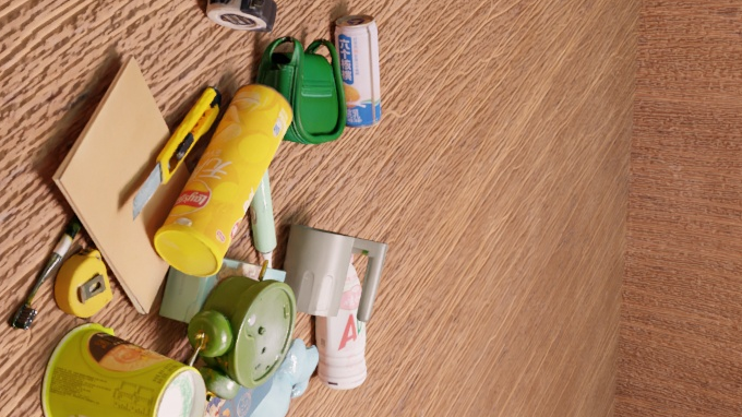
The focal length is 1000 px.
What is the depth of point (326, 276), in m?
1.202
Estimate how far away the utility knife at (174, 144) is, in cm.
98.7
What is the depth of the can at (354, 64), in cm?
127.3
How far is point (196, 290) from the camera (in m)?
1.081
